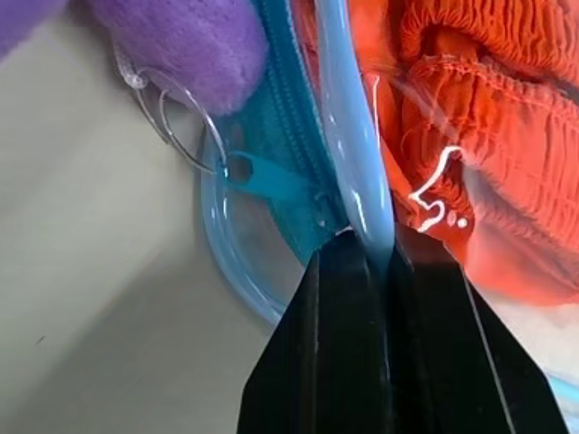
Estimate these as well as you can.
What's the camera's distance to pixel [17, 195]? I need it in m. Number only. 0.102
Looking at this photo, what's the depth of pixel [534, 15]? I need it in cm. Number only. 12.3
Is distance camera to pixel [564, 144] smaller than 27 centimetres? Yes
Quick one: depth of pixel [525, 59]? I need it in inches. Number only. 4.8
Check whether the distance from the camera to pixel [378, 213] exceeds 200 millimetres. No
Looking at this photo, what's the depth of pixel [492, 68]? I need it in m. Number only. 0.119
